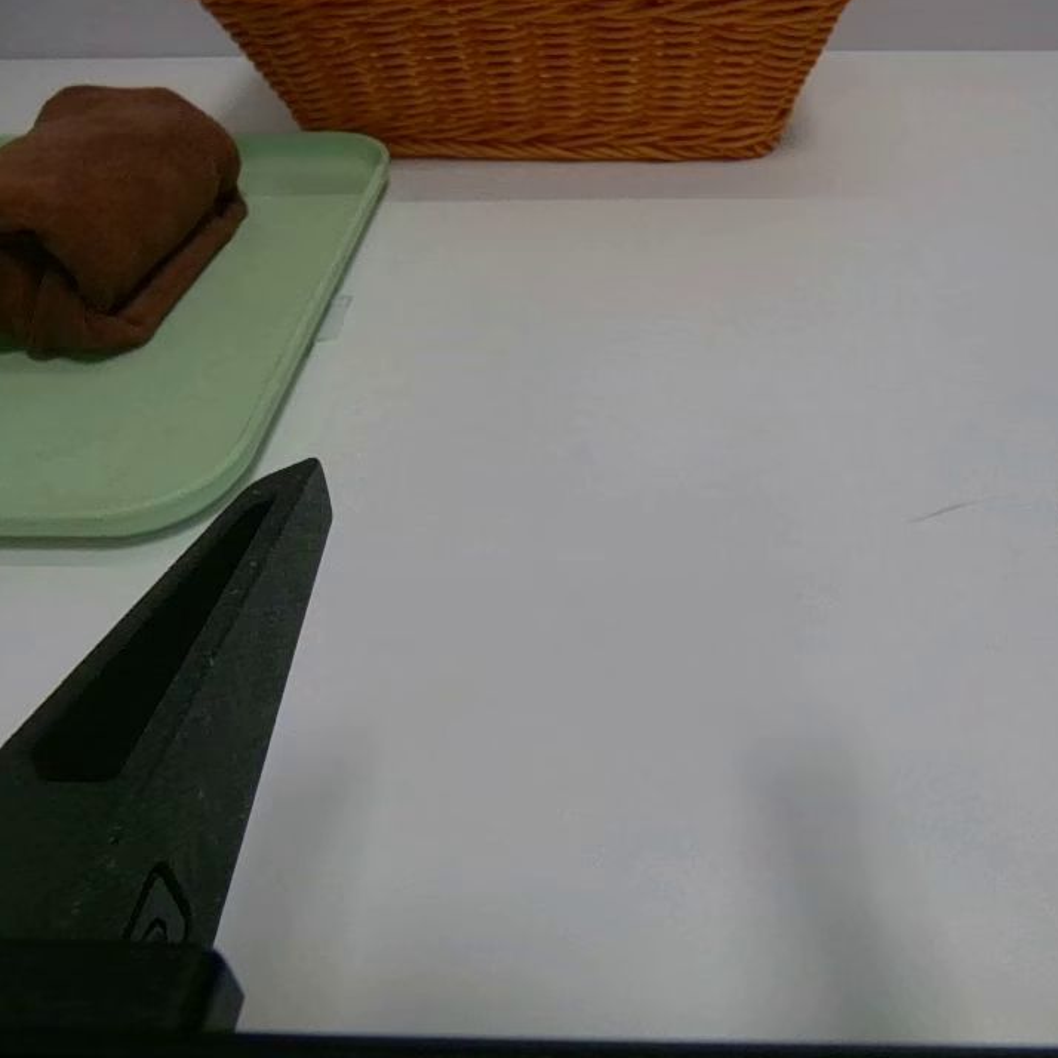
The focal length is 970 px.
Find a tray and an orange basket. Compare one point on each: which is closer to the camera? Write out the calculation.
Tray: at (101, 466), depth ~ 28.2 cm
Orange basket: at (532, 74), depth ~ 41.2 cm
Comparison: 28.2 < 41.2
Answer: tray
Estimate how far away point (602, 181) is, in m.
0.428
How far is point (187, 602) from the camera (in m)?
0.092
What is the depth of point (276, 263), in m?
0.372
